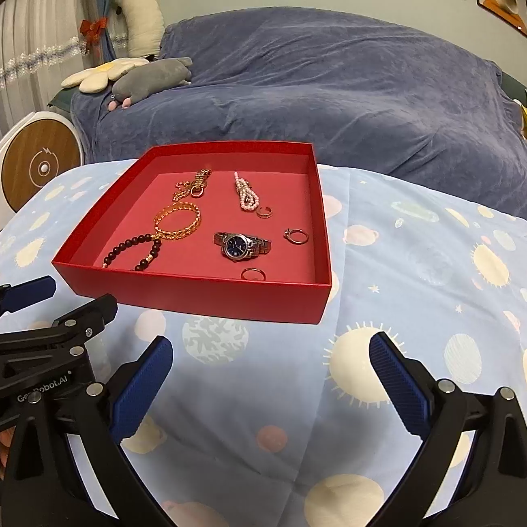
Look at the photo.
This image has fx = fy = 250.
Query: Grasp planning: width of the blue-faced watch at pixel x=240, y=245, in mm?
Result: 24 mm
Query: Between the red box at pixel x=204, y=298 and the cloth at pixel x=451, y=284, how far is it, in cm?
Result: 23.3 cm
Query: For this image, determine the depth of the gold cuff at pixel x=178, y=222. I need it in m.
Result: 0.268 m
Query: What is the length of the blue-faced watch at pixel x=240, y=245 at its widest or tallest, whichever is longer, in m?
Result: 0.046 m
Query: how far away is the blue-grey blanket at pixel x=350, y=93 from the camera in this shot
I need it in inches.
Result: 30.4 in
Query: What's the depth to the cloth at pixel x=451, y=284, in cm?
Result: 20.3 cm
